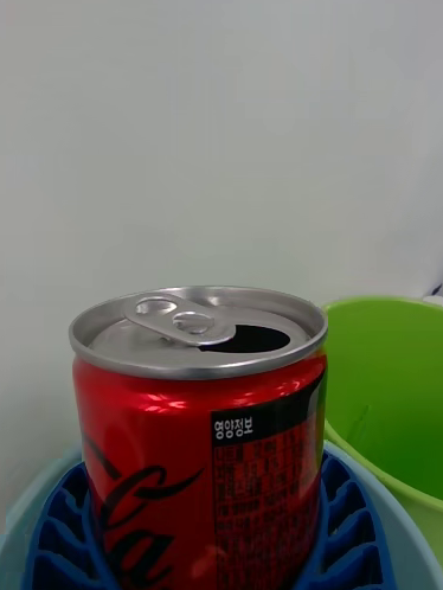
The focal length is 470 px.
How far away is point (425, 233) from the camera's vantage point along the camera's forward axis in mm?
623

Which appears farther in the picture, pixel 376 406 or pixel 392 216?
pixel 392 216

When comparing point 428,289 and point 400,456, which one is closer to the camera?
point 400,456

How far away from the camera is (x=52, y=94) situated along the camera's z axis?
0.216 meters

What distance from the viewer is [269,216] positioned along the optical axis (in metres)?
0.375

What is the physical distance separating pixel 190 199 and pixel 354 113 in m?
0.172

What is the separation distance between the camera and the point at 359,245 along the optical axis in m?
0.509

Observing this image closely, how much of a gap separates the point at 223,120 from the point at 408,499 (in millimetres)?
234

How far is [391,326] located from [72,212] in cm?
23.1

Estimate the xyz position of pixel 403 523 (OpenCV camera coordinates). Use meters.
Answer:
(0.074, 0.093, 0.187)

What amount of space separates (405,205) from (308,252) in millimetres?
170

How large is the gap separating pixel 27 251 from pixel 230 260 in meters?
0.164

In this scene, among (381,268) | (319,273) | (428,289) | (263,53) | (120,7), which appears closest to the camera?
(120,7)

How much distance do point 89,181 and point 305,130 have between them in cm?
17.9

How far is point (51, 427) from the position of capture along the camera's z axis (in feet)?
1.045

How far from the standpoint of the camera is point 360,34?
34.3 centimetres

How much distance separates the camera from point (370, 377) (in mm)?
358

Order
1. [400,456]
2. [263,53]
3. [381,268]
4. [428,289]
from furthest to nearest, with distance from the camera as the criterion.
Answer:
1. [428,289]
2. [381,268]
3. [400,456]
4. [263,53]

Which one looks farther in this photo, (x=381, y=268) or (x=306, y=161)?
(x=381, y=268)

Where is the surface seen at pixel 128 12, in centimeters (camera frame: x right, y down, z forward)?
(-4.4, -13.4, 22.3)

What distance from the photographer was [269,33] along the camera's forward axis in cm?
28.6

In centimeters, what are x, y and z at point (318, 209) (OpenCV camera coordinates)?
(8.6, -7.6, 41.8)

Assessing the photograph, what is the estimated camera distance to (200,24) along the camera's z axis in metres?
0.252
